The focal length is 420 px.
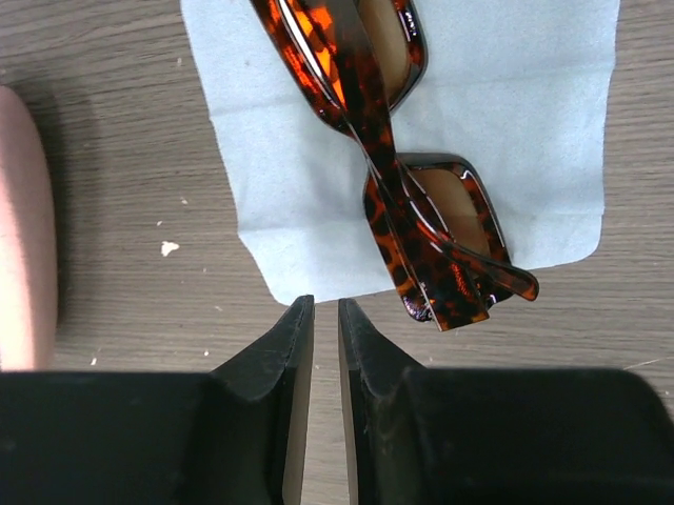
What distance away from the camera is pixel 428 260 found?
0.470 ft

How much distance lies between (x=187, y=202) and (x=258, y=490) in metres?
0.141

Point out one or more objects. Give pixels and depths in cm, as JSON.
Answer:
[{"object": "light blue cloth", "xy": [506, 105], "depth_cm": 13.6}, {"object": "dark brown tortoiseshell sunglasses", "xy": [390, 179], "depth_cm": 13.1}]

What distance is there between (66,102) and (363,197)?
12.9 centimetres

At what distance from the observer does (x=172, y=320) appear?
0.215 meters

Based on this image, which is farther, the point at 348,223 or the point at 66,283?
the point at 66,283

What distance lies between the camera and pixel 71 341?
0.240 meters

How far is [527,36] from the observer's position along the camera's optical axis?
0.413 feet

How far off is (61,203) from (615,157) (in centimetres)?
23.0

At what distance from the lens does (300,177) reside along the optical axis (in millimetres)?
163

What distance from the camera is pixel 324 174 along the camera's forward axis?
160mm

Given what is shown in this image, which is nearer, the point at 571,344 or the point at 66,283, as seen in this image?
the point at 571,344

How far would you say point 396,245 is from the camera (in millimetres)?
147

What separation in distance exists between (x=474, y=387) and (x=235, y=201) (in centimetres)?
15.4

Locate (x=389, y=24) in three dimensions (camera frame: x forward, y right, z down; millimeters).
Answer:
(129, 18, -73)

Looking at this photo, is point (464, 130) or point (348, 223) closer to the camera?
point (464, 130)

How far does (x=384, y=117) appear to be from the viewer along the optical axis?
0.408 feet

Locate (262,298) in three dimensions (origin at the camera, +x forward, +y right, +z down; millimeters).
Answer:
(196, -32, 19)
